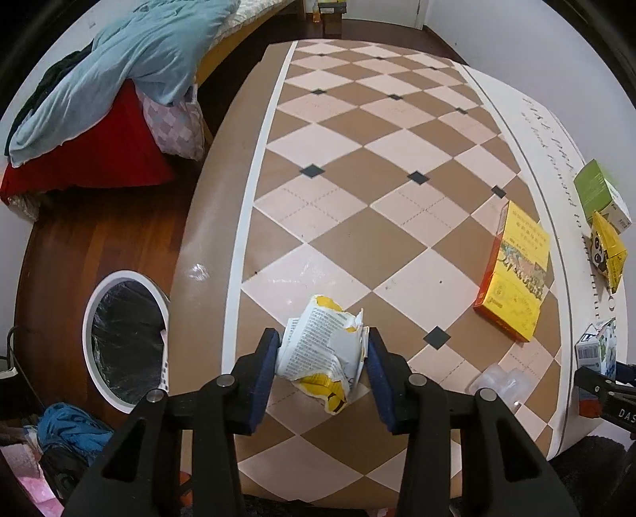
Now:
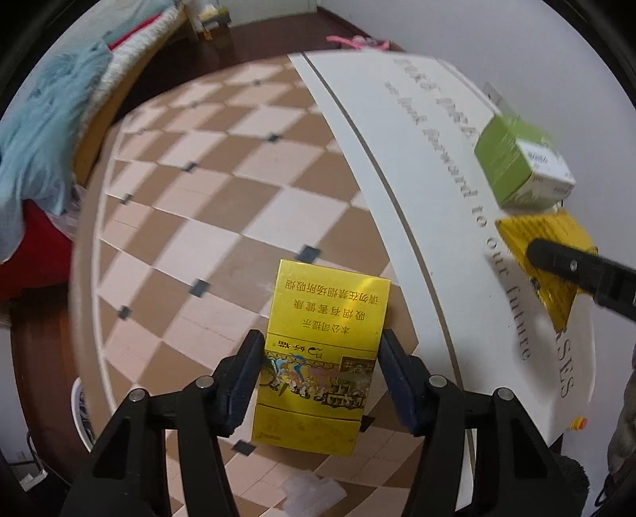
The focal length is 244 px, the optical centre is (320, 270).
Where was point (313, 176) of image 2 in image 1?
[494, 146]
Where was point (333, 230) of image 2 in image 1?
[511, 185]
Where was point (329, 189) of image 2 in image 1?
[505, 159]
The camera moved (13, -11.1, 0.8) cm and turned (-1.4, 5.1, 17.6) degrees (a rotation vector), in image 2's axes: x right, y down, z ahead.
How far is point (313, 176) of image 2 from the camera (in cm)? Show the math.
In image 1: (494, 146)
Lens distortion: too large to triangulate
Depth ~ 19.4 cm
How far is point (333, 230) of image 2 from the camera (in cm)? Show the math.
In image 1: (511, 185)
Lens distortion: too large to triangulate
Depth ~ 18.1 cm
